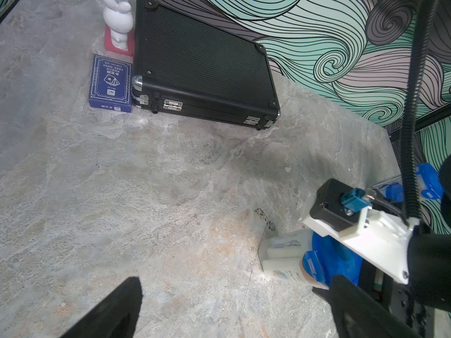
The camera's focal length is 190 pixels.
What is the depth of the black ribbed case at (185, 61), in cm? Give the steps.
True size ≈ 28.2 cm
Opposite edges: (134, 53), (271, 75)
Apparent size = √((271 - 134)² + (75 - 53)²) = 139 px
Depth = focal length × true size / apparent size = 190 × 28.2 / 139 = 38.5 cm
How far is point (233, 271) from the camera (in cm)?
32.3
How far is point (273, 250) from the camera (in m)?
0.317
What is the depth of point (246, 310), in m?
0.310
